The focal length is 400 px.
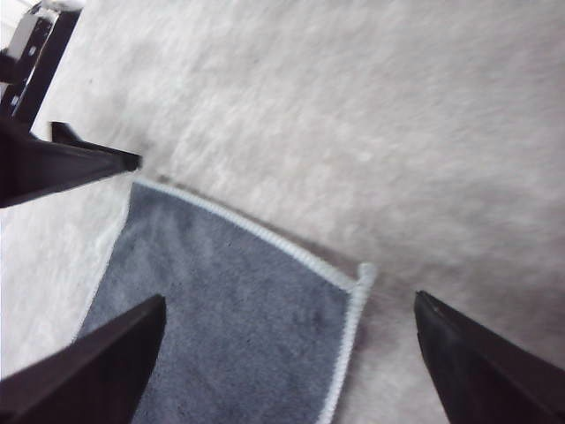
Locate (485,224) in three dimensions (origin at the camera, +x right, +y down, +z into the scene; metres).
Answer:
(0.072, 0.005, 0.147)

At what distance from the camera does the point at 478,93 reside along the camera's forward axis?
16.4 cm

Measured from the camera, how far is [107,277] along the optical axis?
0.334m

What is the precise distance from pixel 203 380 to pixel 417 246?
14.0 centimetres

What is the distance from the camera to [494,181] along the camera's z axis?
149 millimetres

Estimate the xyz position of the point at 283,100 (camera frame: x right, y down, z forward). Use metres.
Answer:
(-0.004, -0.069, 0.249)

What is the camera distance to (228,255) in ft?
0.786

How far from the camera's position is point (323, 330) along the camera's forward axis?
17.9 cm

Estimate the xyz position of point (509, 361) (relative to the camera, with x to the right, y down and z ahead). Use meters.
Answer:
(0.046, 0.031, 0.083)

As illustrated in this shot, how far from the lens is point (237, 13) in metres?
0.320

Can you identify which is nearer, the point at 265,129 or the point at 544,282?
the point at 544,282

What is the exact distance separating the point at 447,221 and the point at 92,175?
22.7 centimetres

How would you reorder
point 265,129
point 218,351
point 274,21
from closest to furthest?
point 218,351 → point 265,129 → point 274,21

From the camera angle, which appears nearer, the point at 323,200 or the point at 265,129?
the point at 323,200

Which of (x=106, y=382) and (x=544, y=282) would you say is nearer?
(x=106, y=382)

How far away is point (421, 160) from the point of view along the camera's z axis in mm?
172

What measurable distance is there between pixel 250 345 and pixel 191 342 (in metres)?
0.051

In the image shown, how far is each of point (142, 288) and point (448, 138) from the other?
23.1cm

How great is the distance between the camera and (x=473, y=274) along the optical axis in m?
0.145

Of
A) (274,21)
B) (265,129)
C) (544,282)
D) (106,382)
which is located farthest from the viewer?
(274,21)

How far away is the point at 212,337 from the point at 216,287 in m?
0.028

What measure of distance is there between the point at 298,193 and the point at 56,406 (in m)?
0.157

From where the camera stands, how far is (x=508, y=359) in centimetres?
8.5
